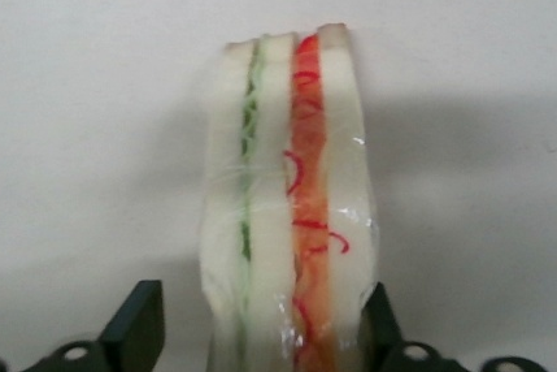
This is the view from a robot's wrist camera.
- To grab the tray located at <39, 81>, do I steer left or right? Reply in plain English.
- Left, as far as I can tell.
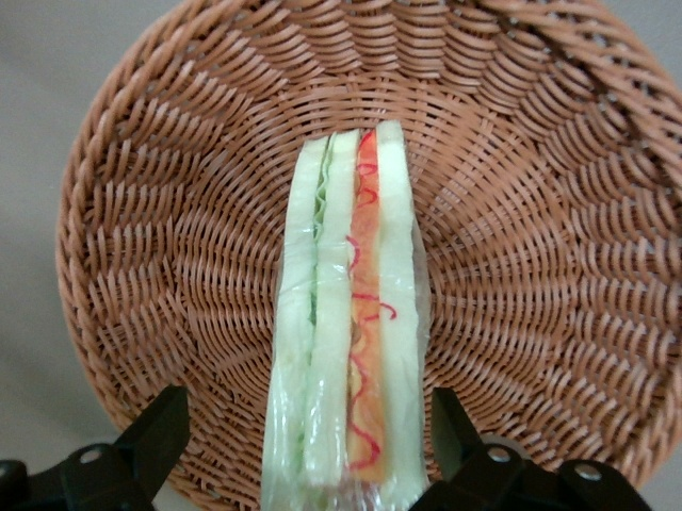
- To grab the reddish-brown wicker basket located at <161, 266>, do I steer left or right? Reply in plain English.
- Left, as far as I can tell.
